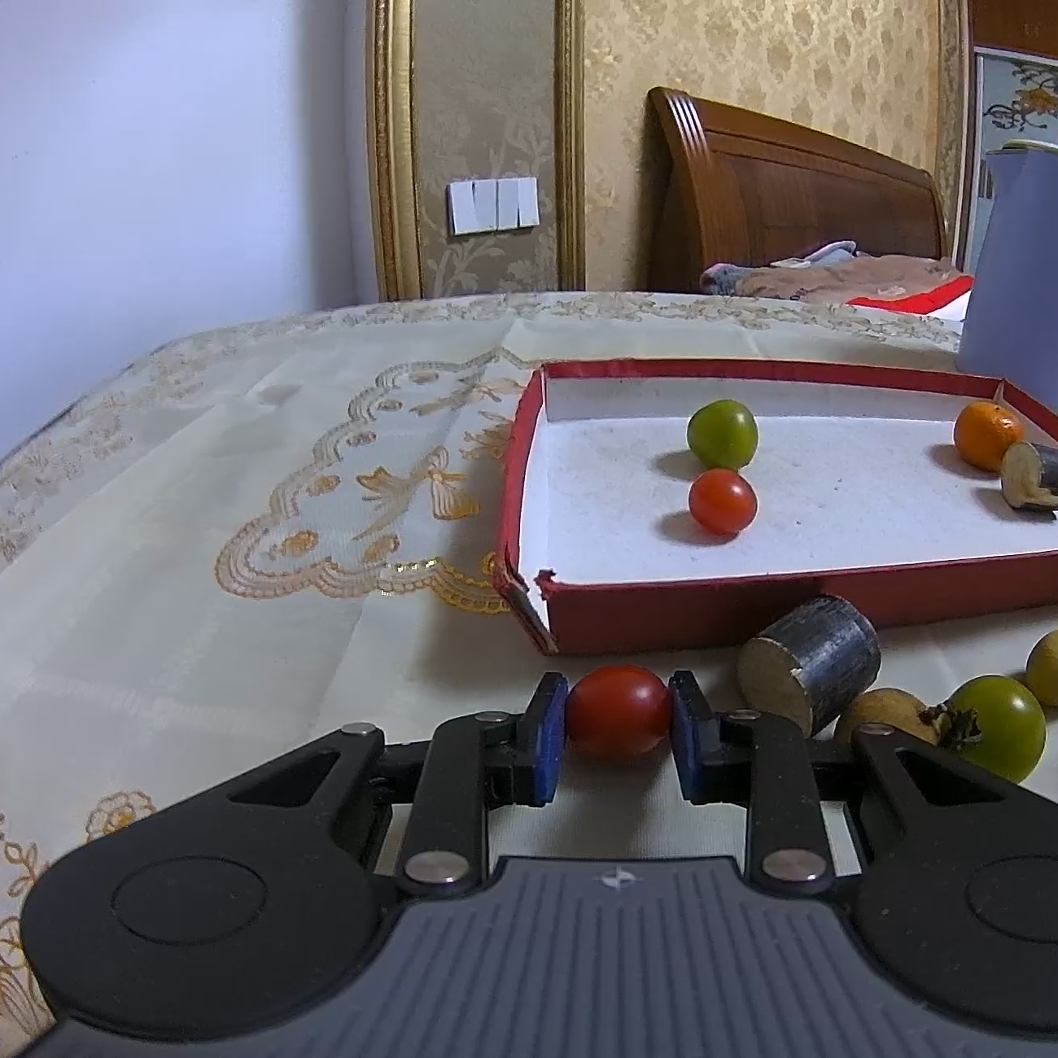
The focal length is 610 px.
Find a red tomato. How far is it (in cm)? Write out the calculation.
Position in the image: (620, 710)
Opposite edges: (618, 665), (618, 759)
Span in the image = 759 − 665 = 94 px
Actual span ≈ 2.2 cm
Depth = focal length × actual span / span in the image = 610 × 2.2 / 94 = 14.3 cm
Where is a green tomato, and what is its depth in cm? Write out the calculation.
Position in the image: (719, 431)
Opposite edges: (687, 429), (758, 437)
Span in the image = √((758 − 687)² + (437 − 429)²) = 71 px
Actual span ≈ 3.4 cm
Depth = focal length × actual span / span in the image = 610 × 3.4 / 71 = 29.2 cm
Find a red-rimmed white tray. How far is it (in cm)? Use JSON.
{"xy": [873, 512], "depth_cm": 26.7}
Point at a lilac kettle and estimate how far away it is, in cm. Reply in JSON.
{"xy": [1045, 325], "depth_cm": 38.6}
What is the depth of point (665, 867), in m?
0.061
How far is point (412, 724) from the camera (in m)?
0.166
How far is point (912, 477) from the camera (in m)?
0.295
